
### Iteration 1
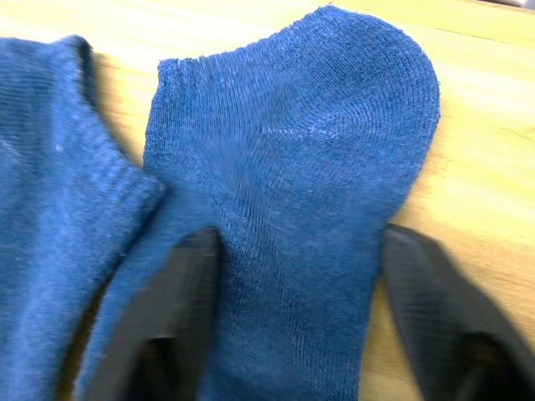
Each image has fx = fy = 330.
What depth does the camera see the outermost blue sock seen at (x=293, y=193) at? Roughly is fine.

10 cm

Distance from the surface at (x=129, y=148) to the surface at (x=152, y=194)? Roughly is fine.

3 cm


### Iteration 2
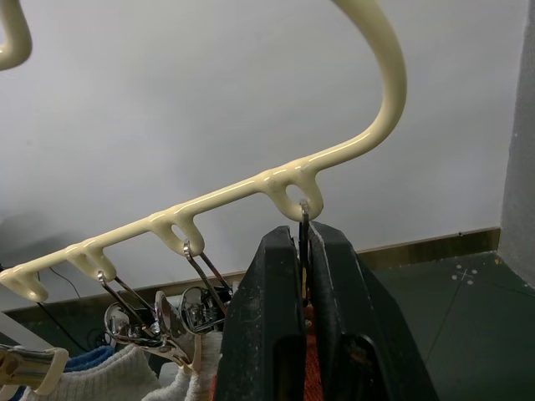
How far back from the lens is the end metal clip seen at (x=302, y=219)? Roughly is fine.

10 cm


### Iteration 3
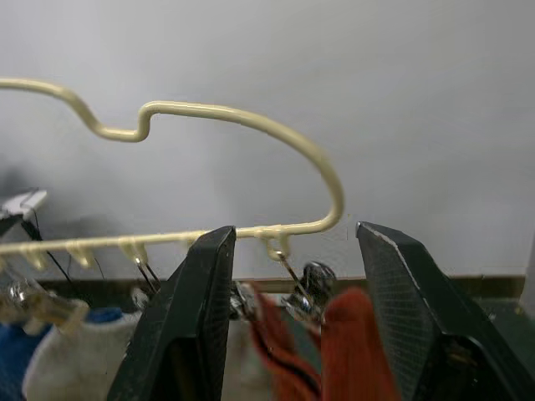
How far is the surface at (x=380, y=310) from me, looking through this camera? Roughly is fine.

9 cm

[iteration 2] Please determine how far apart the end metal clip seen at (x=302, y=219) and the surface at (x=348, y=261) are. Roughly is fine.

3 cm

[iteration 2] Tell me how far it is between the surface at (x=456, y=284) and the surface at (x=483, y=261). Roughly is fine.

13 cm

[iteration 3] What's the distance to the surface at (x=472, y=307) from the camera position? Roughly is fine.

6 cm

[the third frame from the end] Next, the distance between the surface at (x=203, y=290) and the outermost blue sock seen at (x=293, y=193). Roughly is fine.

4 cm

